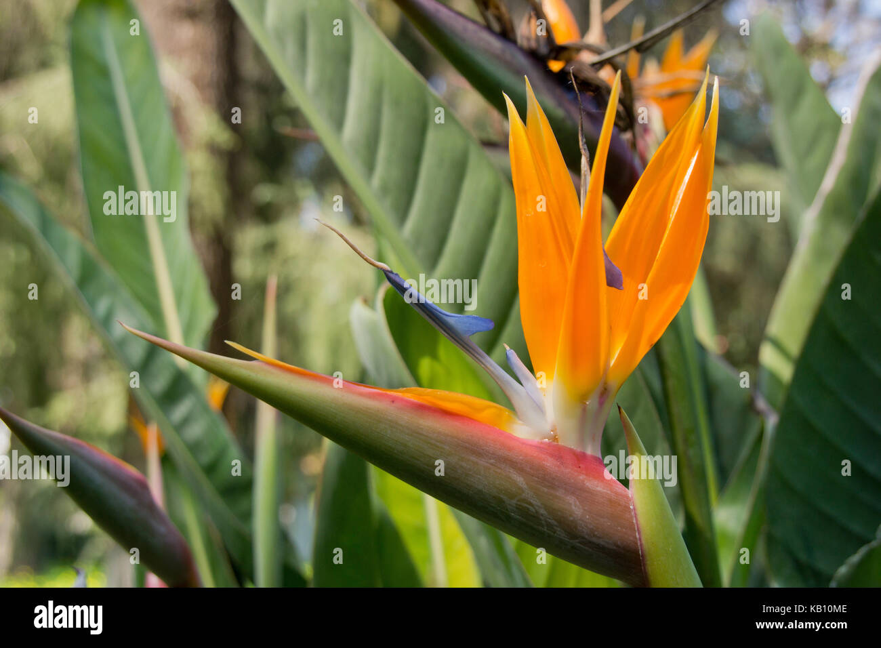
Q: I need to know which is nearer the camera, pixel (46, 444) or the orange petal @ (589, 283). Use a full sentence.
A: Depth-wise, of pixel (46, 444) and the orange petal @ (589, 283), the nearer is the orange petal @ (589, 283).
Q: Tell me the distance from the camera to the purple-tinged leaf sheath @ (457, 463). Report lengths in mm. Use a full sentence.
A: The camera sees the purple-tinged leaf sheath @ (457, 463) at a depth of 276 millimeters.
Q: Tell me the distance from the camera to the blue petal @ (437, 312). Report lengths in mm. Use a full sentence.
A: In this image, the depth of the blue petal @ (437, 312) is roughly 298 millimeters.
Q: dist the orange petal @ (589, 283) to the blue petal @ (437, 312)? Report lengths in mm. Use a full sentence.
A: From the orange petal @ (589, 283) to the blue petal @ (437, 312) it is 49 millimeters.
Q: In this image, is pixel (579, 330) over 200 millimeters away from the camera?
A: yep
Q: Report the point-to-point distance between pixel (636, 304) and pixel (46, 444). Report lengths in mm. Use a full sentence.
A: The vector from pixel (636, 304) to pixel (46, 444) has a length of 225 millimeters.
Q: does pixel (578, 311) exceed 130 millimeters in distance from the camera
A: yep
